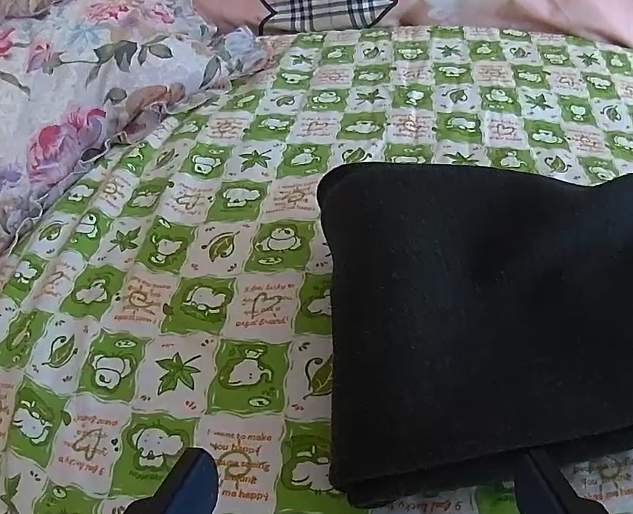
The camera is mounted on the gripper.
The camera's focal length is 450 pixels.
spatial distance the green-and-white checked sheet @ (140, 353) to the folded pants @ (545, 331) (centimetres) = 20
distance from camera to the green-and-white checked sheet @ (140, 353) (centimetres) = 23
the folded pants @ (545, 331) distance to camera (centimetres) = 15
